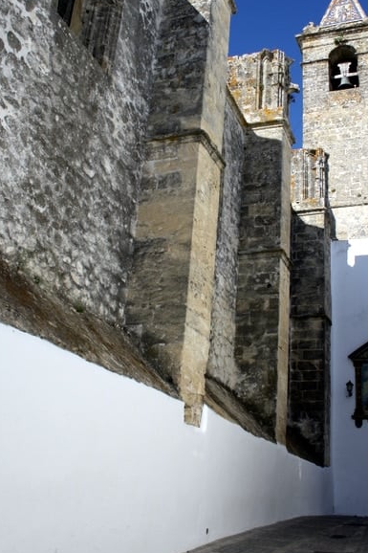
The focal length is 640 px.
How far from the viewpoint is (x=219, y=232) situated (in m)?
10.9

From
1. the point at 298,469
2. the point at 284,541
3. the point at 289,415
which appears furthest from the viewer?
the point at 289,415

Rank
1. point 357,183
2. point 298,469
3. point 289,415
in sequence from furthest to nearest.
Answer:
1. point 357,183
2. point 289,415
3. point 298,469

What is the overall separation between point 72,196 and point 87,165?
1.56 feet

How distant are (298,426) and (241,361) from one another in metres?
3.69

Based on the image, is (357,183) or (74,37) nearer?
(74,37)

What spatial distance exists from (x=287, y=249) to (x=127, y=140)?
5.50 metres

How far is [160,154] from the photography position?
7.74 meters

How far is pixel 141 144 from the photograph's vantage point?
782 centimetres

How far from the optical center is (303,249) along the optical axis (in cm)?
1512

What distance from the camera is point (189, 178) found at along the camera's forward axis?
7.41 m

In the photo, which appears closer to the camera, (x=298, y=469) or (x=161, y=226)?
(x=161, y=226)

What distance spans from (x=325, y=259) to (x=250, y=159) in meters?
3.83

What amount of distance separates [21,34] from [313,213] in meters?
10.6

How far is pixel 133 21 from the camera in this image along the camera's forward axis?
7.74 m

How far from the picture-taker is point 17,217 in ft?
18.0

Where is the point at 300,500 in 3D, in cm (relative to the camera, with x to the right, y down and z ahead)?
(213, 407, 1182)

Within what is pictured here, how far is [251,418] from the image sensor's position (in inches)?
403

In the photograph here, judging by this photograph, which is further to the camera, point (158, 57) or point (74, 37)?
point (158, 57)

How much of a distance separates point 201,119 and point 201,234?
4.69ft

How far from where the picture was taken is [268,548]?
7.16 m

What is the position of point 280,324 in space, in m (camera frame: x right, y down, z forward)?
(1.71, 0.85, 11.32)

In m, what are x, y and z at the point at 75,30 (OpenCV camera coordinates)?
(-1.24, -2.80, 7.19)
